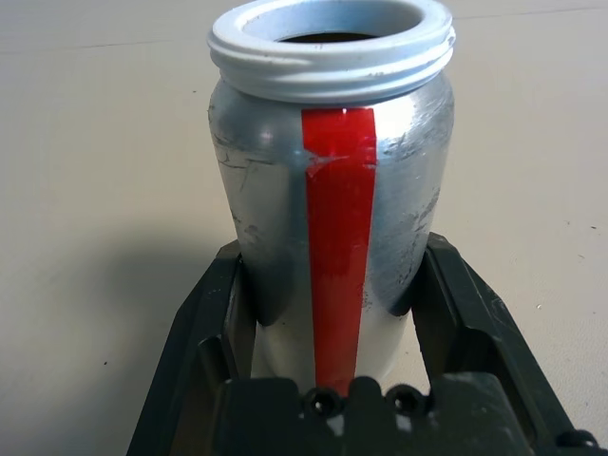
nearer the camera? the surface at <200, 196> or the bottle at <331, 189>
The bottle at <331, 189> is closest.
